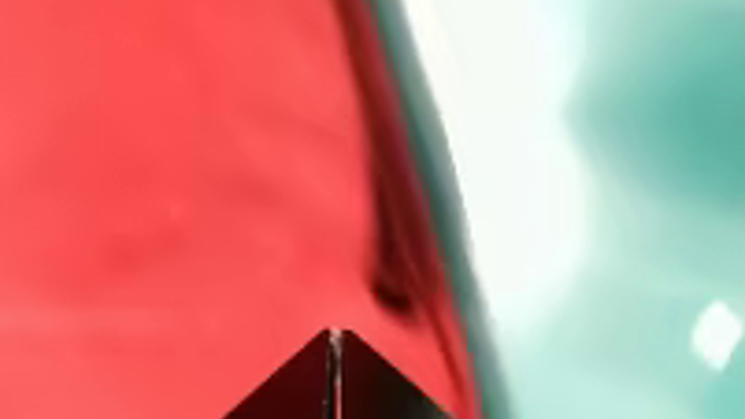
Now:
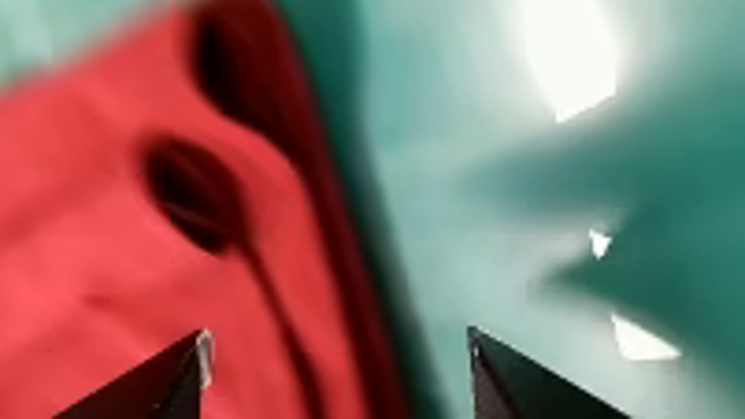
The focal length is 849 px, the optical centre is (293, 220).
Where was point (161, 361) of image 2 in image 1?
on the gripper
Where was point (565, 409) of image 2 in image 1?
on the gripper
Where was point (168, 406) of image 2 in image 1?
on the gripper
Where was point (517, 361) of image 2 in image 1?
on the gripper
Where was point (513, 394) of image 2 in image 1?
on the gripper
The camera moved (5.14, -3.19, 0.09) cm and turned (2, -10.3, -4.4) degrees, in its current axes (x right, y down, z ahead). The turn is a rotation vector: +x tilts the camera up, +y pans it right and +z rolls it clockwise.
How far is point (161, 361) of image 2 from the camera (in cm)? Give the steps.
Match in image 1: it moves with the camera, so can't triangulate
Depth: about 14.9 cm
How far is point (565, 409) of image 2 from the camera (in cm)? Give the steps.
Match in image 1: it moves with the camera, so can't triangulate
Depth: about 12.4 cm
